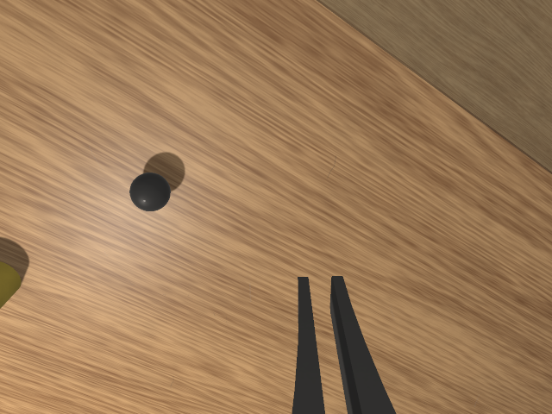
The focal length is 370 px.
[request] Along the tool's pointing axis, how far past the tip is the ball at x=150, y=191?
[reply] Approx. 9.6 in.
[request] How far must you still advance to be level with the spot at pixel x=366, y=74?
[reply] Approx. 11.1 in.
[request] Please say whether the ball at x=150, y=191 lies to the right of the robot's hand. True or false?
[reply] False.
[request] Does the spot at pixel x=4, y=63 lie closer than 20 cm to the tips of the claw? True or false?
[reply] False.
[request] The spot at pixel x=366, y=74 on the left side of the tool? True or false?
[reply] False.
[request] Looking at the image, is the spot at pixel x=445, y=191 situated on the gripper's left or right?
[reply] Right.
